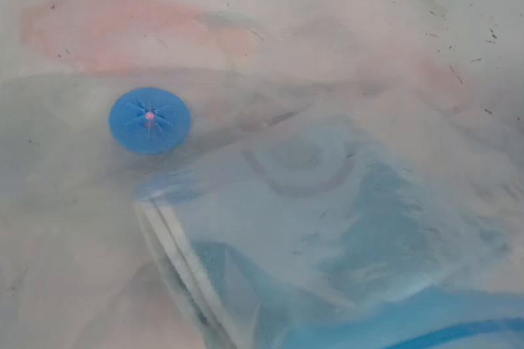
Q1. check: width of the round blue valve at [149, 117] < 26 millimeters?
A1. no

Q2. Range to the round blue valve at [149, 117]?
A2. Its depth is about 0.299 meters.

